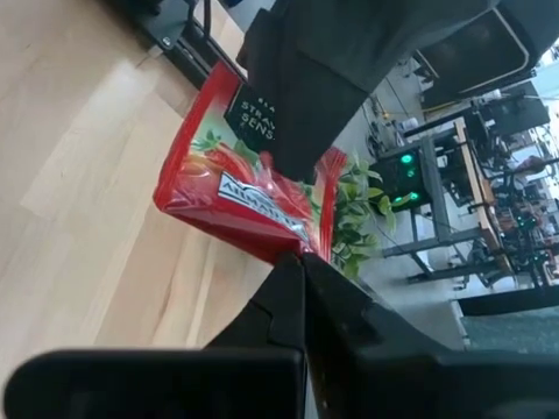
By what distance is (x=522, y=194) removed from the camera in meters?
3.115

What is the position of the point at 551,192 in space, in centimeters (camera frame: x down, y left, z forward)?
(-14.5, -233.6, 338.5)

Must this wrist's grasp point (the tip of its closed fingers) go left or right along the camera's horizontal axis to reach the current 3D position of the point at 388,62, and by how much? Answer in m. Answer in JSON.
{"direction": "right", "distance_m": 0.033}

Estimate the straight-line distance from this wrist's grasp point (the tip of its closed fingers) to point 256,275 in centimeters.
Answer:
34.9

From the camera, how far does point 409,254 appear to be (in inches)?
124.69

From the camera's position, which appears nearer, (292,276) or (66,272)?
(292,276)

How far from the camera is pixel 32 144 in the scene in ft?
0.882

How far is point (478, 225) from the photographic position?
2901 mm

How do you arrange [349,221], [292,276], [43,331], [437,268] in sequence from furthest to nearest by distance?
1. [437,268]
2. [349,221]
3. [43,331]
4. [292,276]

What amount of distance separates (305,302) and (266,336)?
0.024 meters

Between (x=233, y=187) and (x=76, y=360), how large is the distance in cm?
8.3

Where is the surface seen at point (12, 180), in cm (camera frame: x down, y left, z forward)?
(-2.0, 18.6, 25.1)

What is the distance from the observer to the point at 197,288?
36.8 centimetres

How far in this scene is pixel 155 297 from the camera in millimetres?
325

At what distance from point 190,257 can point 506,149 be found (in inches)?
143.42

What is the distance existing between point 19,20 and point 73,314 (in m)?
0.235

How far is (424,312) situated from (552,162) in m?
1.723

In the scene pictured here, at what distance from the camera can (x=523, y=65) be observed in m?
0.171

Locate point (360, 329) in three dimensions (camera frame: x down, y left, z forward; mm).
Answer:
(21, -14, 66)

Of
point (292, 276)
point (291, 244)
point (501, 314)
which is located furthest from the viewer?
point (501, 314)

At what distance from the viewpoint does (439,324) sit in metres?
3.871

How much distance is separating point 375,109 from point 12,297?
4.185m

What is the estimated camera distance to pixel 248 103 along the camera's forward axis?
0.450 ft

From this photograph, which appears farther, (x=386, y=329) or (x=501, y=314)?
(x=501, y=314)

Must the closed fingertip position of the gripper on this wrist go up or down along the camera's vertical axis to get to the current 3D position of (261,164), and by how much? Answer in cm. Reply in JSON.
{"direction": "up", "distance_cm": 3.3}

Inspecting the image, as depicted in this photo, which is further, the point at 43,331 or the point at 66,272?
the point at 66,272

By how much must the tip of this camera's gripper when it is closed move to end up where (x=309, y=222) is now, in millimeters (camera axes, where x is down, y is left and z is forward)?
(-13, -6, 19)
